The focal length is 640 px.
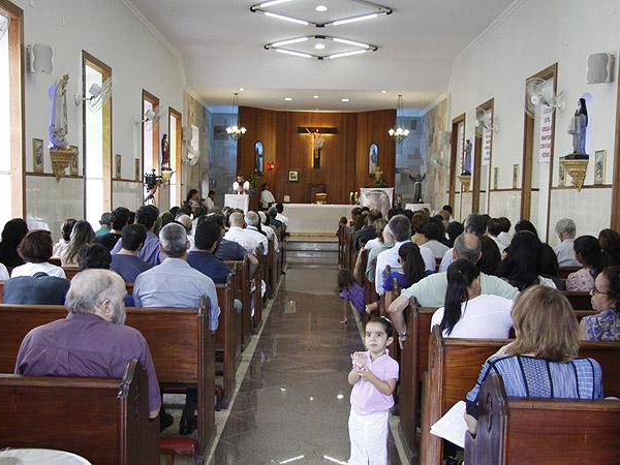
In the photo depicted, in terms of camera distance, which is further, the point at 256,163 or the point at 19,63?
the point at 256,163

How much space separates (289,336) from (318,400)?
1871 millimetres

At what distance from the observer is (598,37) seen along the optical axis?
670 cm

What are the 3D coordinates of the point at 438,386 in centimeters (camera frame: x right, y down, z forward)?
(55, 66, 275)

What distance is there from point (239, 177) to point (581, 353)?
530 inches

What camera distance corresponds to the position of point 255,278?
647 centimetres

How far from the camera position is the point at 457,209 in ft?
43.4

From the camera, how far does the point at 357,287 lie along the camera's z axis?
5.97 meters

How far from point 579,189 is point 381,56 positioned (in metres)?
7.46

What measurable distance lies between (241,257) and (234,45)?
8003 mm

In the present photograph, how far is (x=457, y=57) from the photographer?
13497 mm

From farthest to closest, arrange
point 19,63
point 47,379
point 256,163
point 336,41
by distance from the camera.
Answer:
point 256,163 > point 336,41 > point 19,63 > point 47,379

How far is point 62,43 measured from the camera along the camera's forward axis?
24.3 feet

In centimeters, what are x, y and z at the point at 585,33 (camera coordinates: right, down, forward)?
(299, -216, 703)

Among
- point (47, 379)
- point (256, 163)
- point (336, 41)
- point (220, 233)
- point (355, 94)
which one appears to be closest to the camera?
point (47, 379)

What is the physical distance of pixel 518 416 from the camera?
6.38 feet

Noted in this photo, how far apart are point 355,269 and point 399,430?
11.1ft

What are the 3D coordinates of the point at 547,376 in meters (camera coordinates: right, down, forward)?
(0.78, 0.47, 2.13)

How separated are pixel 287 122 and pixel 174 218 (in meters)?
13.3

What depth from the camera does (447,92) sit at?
46.3 feet

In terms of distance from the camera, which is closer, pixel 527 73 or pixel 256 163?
pixel 527 73

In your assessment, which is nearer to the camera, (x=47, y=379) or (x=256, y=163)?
(x=47, y=379)

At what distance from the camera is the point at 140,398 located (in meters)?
2.17
